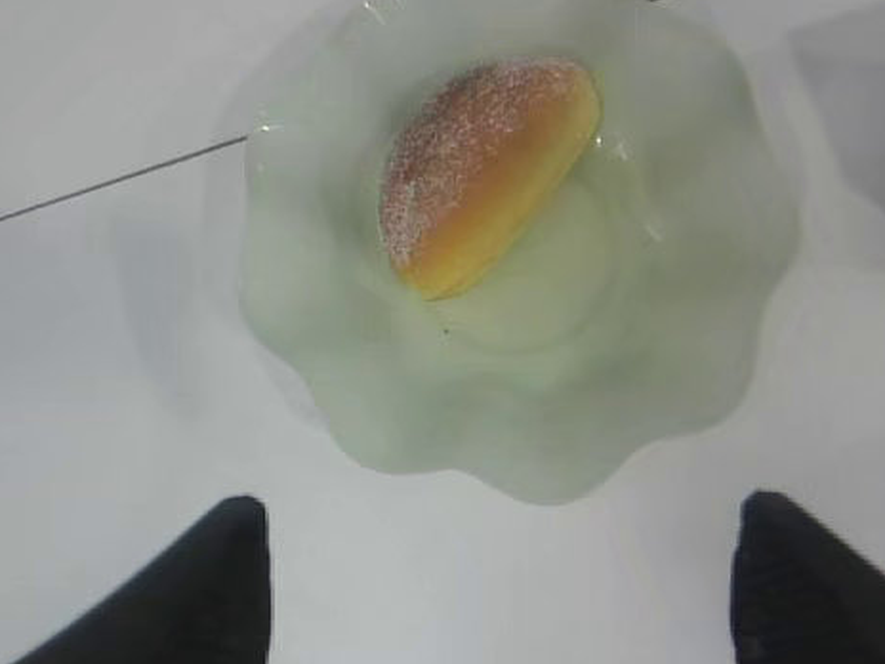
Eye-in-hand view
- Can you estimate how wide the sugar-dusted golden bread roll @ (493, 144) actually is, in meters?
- 0.061 meters
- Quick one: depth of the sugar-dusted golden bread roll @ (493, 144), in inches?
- 14.2 inches
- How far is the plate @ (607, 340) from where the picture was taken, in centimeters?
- 40.6 centimeters
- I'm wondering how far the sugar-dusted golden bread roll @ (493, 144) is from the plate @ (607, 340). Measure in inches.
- 4.0 inches
